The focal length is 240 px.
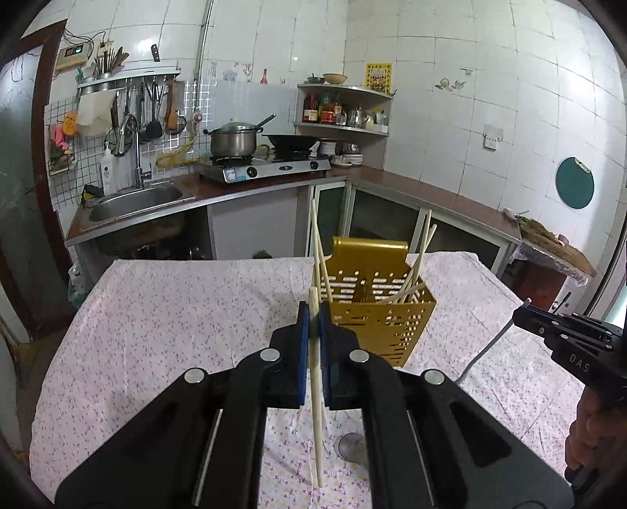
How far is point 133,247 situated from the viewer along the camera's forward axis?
0.782m

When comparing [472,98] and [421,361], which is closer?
[421,361]

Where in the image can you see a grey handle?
(486, 349)

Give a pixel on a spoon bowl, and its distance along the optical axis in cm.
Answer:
(353,446), 20.5 cm

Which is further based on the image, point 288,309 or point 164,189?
point 164,189

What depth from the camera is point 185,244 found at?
1.220 metres

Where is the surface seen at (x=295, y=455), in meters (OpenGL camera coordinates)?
(-0.020, -0.231, -0.198)

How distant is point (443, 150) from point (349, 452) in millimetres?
1844

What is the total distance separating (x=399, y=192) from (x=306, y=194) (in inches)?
20.43

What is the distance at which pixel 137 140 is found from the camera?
0.877 metres

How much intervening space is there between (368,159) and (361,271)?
6.041 ft

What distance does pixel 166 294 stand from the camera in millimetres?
397

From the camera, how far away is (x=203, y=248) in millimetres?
1079

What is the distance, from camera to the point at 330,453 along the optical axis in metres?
0.202

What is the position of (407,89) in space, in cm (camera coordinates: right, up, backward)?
(73.4, 124.8, -148.1)

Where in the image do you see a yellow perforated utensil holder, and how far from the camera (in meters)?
(386, 313), 0.266 meters

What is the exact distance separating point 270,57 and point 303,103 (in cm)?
48.5

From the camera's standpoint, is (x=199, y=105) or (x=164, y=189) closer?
(x=164, y=189)

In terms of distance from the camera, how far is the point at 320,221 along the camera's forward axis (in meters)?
1.498

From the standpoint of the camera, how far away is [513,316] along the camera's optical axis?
0.537ft

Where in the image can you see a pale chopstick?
[316, 411]
